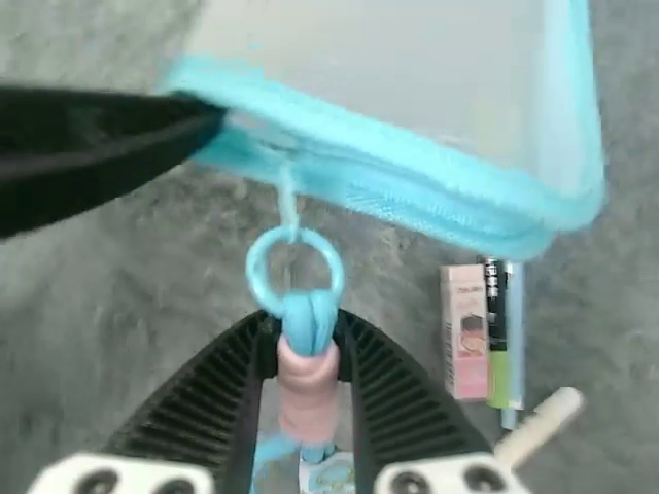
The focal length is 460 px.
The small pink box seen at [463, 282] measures 1.9cm across.
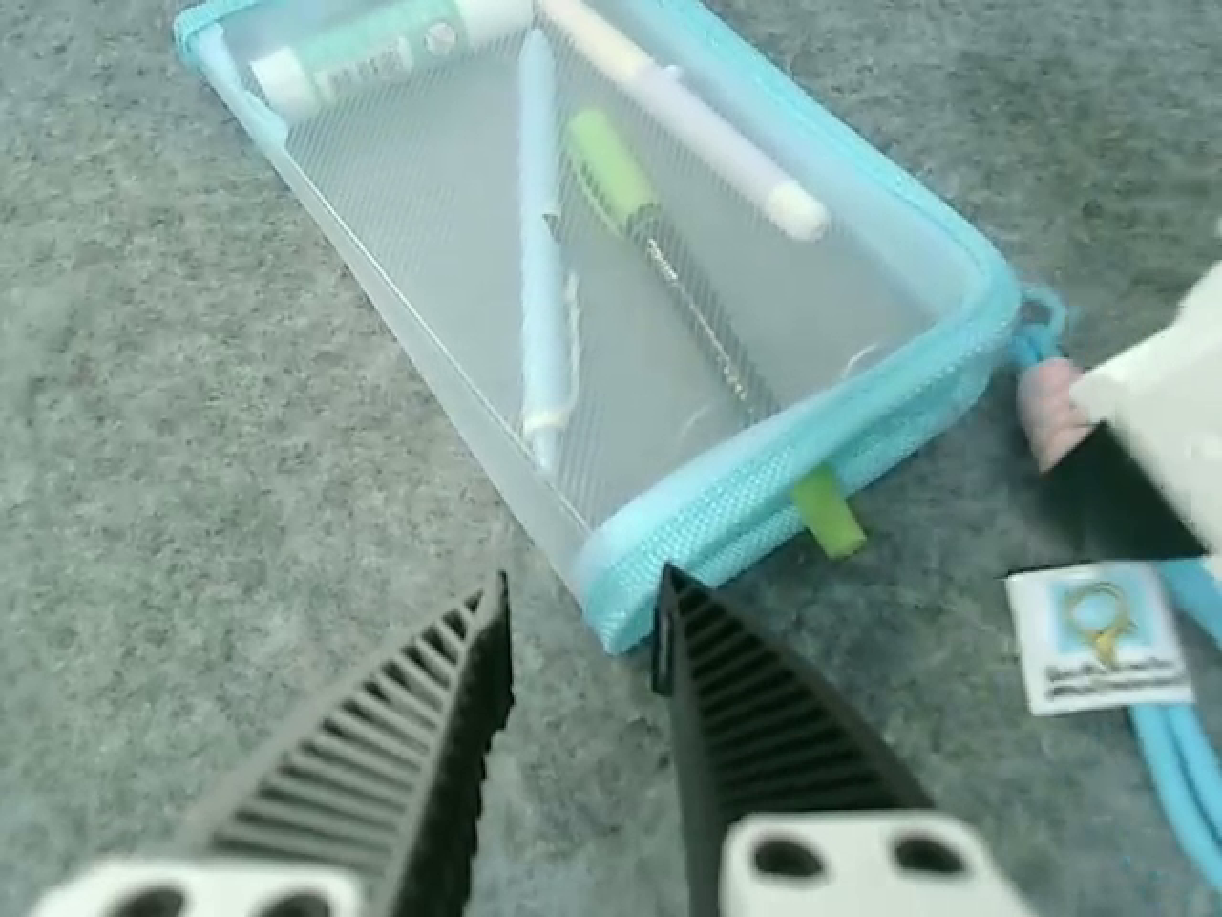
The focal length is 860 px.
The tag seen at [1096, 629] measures 2.9cm across.
